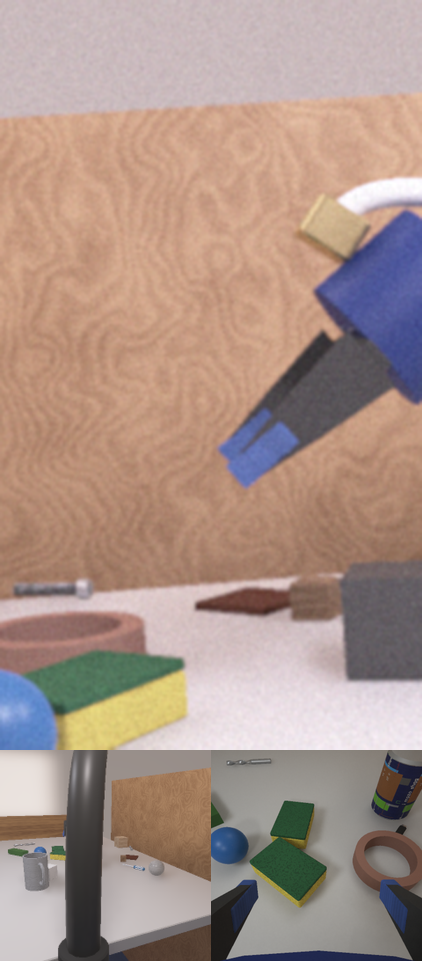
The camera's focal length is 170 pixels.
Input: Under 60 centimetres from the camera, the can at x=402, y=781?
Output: yep
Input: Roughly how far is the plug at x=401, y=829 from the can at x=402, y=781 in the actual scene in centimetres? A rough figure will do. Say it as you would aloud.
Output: eight centimetres
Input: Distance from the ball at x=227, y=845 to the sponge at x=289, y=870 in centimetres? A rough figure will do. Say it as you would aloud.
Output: nine centimetres
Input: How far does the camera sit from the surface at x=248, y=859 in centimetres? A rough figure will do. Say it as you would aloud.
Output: twenty-eight centimetres
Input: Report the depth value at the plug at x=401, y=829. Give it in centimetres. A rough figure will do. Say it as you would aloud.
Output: thirty-one centimetres
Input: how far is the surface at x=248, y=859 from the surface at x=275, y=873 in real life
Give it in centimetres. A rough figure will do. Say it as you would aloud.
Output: eight centimetres
